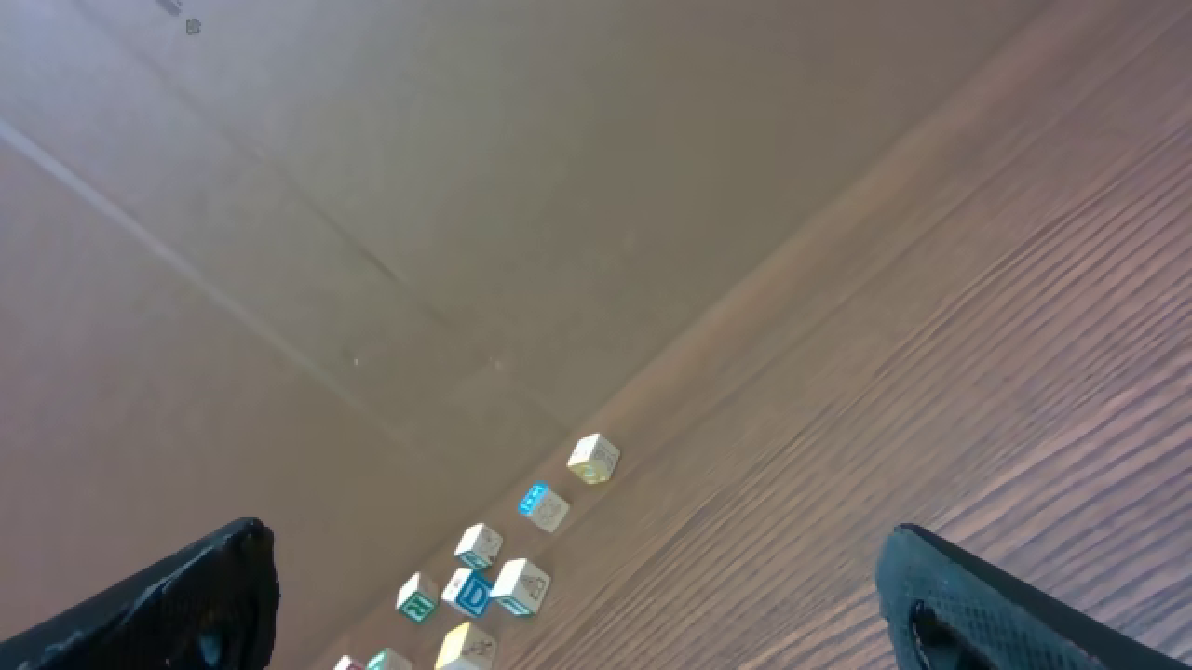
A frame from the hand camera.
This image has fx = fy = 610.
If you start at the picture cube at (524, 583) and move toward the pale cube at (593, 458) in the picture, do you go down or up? up
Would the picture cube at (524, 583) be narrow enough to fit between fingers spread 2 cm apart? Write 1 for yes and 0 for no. 0
